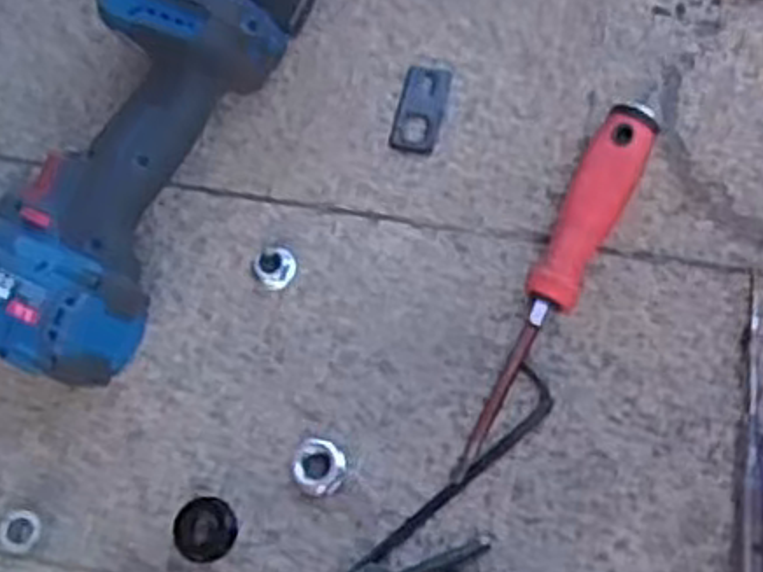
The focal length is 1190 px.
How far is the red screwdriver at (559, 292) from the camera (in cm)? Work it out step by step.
Edges: (642, 106), (452, 482)
Real size across the view ≈ 21.5 cm
Apparent size = √((642 - 452)² + (482 - 106)²) = 421 px
Depth = focal length × real size / apparent size = 1190 × 21.5 / 421 = 60.8 cm
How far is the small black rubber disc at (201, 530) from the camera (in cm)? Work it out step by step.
Edges: (206, 495), (206, 564)
Real size across the view ≈ 3.4 cm
Apparent size = 564 - 495 = 69 px
Depth = focal length × real size / apparent size = 1190 × 3.4 / 69 = 58.6 cm
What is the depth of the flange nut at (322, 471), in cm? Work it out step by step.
Edges: (319, 438), (319, 498)
Real size across the view ≈ 2.9 cm
Apparent size = 498 - 438 = 60 px
Depth = focal length × real size / apparent size = 1190 × 2.9 / 60 = 57.5 cm
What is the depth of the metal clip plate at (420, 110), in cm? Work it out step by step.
Edges: (432, 65), (409, 154)
Real size across the view ≈ 5.1 cm
Apparent size = √((432 - 409)² + (154 - 65)²) = 92 px
Depth = focal length × real size / apparent size = 1190 × 5.1 / 92 = 66.0 cm
